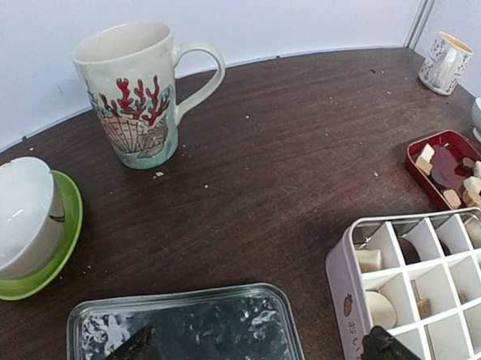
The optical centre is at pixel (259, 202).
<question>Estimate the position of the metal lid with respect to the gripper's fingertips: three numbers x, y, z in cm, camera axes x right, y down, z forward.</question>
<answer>-5.1, 5.6, 9.9</answer>
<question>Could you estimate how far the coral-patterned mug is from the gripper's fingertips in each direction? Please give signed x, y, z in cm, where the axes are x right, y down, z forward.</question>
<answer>-10.3, -14.5, 10.1</answer>
